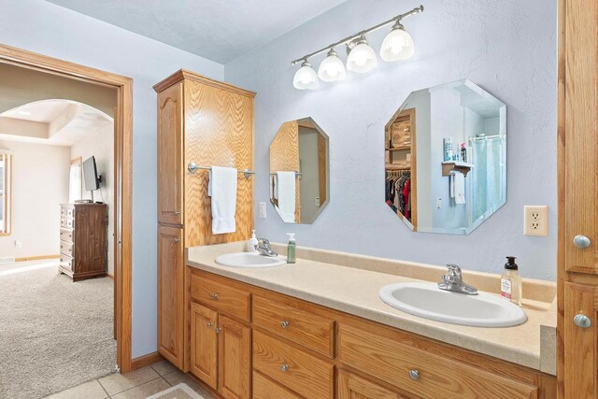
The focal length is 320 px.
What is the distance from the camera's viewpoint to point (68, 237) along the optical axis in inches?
201

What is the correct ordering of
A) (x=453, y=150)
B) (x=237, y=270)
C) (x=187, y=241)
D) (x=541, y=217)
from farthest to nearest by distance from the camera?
(x=187, y=241) → (x=237, y=270) → (x=453, y=150) → (x=541, y=217)

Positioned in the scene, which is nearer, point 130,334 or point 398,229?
point 398,229

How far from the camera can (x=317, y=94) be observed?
6.82 ft

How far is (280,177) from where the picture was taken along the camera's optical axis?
91.4 inches

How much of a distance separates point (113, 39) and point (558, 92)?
8.37 ft

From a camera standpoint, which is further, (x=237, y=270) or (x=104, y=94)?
(x=104, y=94)

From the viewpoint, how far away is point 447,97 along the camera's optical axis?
1515 millimetres

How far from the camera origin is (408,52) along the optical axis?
5.20 ft

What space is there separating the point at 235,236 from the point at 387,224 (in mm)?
1173

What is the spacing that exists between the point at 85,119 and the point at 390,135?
4775mm

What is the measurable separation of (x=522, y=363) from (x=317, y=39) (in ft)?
6.46

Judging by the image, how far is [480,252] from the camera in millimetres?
1409

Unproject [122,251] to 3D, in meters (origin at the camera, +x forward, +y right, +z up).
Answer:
(2.30, -1.25, -0.37)

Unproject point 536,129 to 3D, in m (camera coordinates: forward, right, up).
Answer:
(1.27, 0.93, 0.27)

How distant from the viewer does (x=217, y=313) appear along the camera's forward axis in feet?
6.10

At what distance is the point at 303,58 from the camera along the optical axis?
2.07 metres

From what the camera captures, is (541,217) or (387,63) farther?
(387,63)

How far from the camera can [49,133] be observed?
594cm

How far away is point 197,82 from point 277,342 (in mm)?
1705

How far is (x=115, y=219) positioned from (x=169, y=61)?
128cm

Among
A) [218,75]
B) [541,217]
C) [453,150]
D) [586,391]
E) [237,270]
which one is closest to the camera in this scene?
[586,391]

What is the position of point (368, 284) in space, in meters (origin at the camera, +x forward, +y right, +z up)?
(1.48, 0.32, -0.39)
